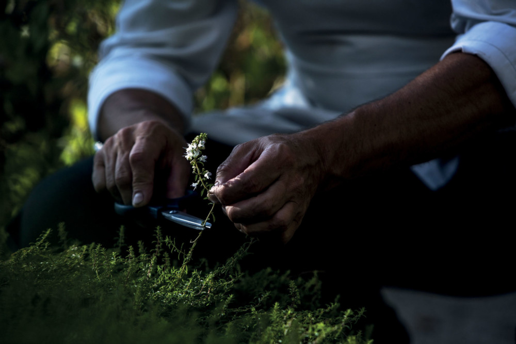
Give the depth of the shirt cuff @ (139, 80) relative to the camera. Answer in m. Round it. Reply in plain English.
0.91 meters, roughly.

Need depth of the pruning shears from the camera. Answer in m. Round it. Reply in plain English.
It's roughly 0.68 meters from the lens.

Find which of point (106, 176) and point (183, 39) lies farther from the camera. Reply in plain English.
My answer is point (183, 39).

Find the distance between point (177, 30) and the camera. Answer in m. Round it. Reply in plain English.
0.99 meters.

